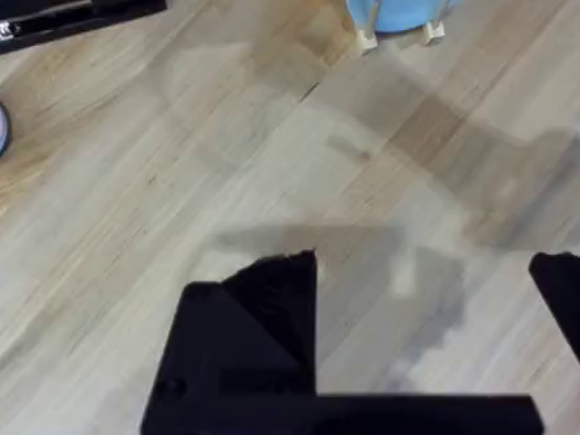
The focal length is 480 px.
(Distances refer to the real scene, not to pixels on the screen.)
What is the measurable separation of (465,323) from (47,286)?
39.2cm

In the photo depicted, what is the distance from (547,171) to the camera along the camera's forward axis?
1.497ft

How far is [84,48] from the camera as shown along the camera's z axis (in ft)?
1.59

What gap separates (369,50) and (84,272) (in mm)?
344

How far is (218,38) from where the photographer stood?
483 millimetres

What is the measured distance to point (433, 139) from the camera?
0.46 m

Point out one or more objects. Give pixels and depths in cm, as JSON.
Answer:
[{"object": "stapler", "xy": [52, 15], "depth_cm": 47.2}]

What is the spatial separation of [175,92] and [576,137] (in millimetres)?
400

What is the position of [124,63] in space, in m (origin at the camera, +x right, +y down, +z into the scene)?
(-0.162, -0.151, 0.481)

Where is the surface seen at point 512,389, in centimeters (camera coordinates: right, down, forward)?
(20.8, 16.1, 43.0)

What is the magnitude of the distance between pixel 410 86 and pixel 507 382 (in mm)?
298

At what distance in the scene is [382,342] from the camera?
438mm

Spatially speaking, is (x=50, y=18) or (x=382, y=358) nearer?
(x=382, y=358)

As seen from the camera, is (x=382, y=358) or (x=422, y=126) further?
(x=422, y=126)

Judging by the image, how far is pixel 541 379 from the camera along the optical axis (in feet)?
1.41

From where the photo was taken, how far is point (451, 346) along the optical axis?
1.429 feet

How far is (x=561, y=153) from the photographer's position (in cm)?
45.8
